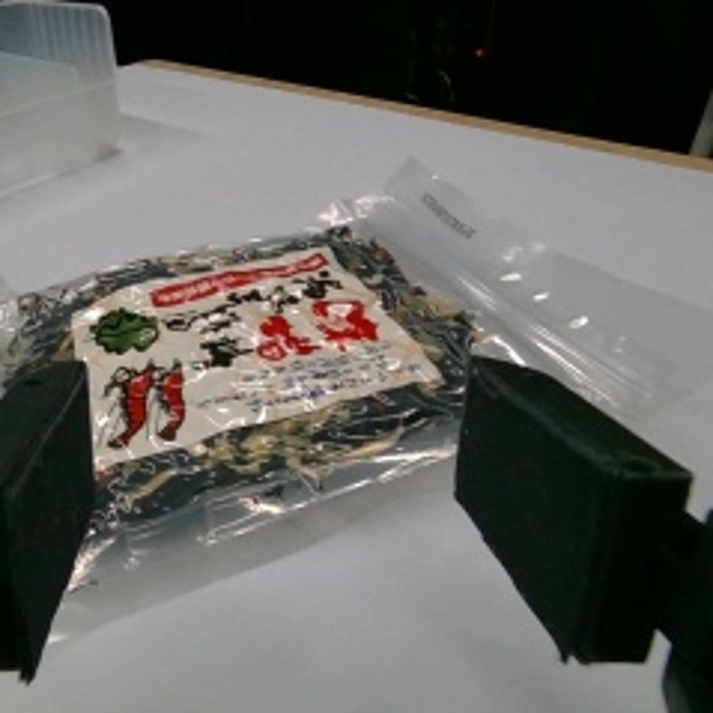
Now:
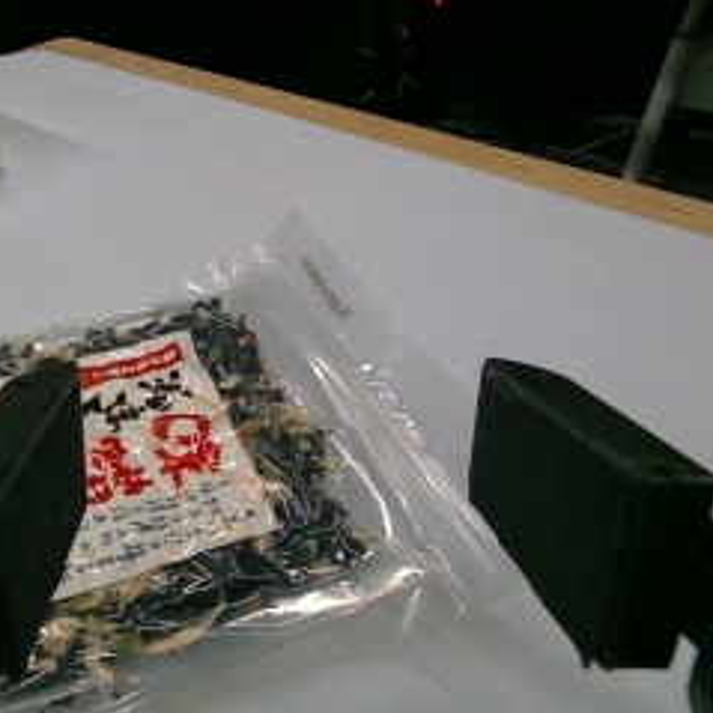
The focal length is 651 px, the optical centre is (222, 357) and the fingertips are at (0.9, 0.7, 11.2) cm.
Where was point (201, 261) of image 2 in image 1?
[321, 204]
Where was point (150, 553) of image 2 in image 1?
[329, 393]
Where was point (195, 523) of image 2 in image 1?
[365, 373]
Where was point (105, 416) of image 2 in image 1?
[267, 302]
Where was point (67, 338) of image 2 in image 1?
[216, 254]
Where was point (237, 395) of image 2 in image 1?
[383, 288]
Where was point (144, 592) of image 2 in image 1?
[331, 418]
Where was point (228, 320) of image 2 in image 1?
[360, 242]
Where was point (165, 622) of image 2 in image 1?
[357, 436]
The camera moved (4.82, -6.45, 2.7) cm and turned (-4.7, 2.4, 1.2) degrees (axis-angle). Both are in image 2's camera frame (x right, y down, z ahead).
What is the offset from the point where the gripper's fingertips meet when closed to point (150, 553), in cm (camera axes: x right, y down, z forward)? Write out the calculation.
Same point in image 1: (329, 393)
Lens distortion: small
Corrected for the turn = (329, 393) rotated by (4.7, -2.4, -1.2) degrees = (301, 338)
Disparity in y = 338 − 553 = -215 px
Pixels from centre = 338 − 357 = -19 px
Depth = (focal length × move down − pixels from centre × move ahead) / disparity = (651 × (-6.45) − (-19) × 2.7) / (-215) = (-4198.95 − (-51.3)) / (-215) = -4147.65 / (-215) = 19.3 cm
Right of the camera = (x − centre x) × depth / focal length = (150 − 222) × 19.3 / 651 = -2.1 cm
Down from the camera = (y − centre y) × depth / focal length = (553 − 357) × 19.3 / 651 = 5.8 cm
From the fingertips = (right, down, depth) − fingertips = (-2.1, 5.8, 19.3) − (0.9, 0.7, 11.2) = (-3.0, 5.1, 8.1) cm
Between the fingers? no
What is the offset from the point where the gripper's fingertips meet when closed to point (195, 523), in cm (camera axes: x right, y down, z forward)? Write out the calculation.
Same point in image 1: (365, 373)
Lens distortion: small
Corrected for the turn = (365, 373) rotated by (4.7, -2.4, -1.2) degrees = (337, 317)
Disparity in y = 317 − 523 = -206 px
Pixels from centre = 317 − 357 = -40 px
Depth = (focal length × move down − pixels from centre × move ahead) / disparity = (651 × (-6.45) − (-40) × 2.7) / (-206) = (-4198.95 − (-108)) / (-206) = -4090.95 / (-206) = 19.9 cm
Right of the camera = (x − centre x) × depth / focal length = (195 − 222) × 19.9 / 651 = -0.8 cm
Down from the camera = (y − centre y) × depth / focal length = (523 − 357) × 19.9 / 651 = 5.1 cm
From the fingertips = (right, down, depth) − fingertips = (-0.8, 5.1, 19.9) − (0.9, 0.7, 11.2) = (-1.7, 4.4, 8.7) cm
Between the fingers? no
